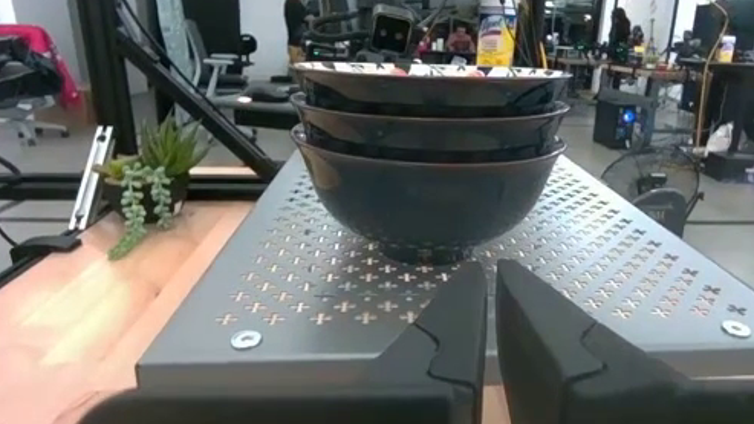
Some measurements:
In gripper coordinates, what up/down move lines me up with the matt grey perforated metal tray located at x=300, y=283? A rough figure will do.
2 inches down

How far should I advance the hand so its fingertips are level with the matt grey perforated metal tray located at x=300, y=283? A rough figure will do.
3 inches

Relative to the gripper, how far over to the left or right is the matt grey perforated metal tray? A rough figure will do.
3 inches left

